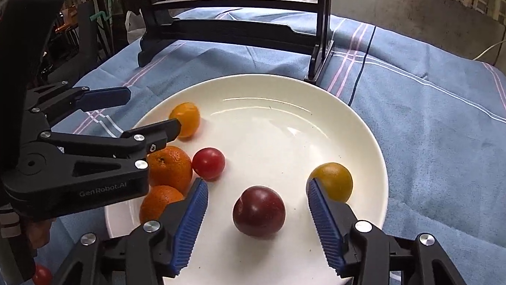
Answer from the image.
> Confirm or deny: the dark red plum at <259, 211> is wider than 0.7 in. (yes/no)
Yes
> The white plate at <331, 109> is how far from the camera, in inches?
Approximately 9.2 in
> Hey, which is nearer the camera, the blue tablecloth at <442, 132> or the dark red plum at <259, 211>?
The dark red plum
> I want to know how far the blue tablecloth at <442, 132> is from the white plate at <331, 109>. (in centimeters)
Approximately 16.2 cm
